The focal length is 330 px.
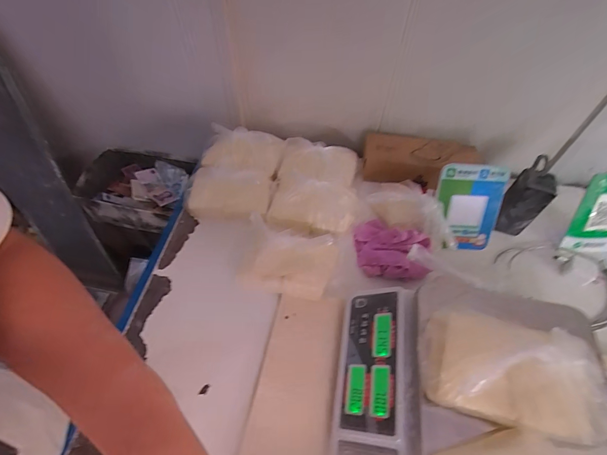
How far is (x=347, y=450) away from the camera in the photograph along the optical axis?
40.6 cm

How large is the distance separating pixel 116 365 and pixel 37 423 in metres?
0.26

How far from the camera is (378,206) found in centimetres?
63.4

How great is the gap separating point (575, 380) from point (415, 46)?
2.088ft

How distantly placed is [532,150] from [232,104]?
751mm

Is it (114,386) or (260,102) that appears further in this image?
(260,102)

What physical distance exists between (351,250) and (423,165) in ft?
0.78

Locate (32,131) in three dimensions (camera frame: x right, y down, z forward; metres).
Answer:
(-0.750, -0.266, 0.924)

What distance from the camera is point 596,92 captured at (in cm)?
62.5

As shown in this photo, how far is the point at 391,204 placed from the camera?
0.62m

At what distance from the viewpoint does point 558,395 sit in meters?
0.33

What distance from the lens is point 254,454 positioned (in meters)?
0.45

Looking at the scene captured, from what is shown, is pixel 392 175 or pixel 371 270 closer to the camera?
pixel 371 270

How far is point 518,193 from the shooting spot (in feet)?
1.94

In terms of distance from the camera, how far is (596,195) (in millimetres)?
590

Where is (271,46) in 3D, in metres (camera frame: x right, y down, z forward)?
(-0.057, -0.320, 0.590)

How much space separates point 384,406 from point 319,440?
11.4 centimetres

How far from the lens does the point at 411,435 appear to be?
0.38m

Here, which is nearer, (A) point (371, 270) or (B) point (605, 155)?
(A) point (371, 270)

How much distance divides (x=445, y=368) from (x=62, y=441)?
19.64 inches

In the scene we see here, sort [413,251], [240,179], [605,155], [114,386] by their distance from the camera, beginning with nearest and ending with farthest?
[114,386] < [413,251] < [240,179] < [605,155]

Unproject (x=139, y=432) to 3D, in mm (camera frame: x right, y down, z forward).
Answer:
(-118, 148, 240)

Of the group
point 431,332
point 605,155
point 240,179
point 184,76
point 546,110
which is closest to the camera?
point 431,332
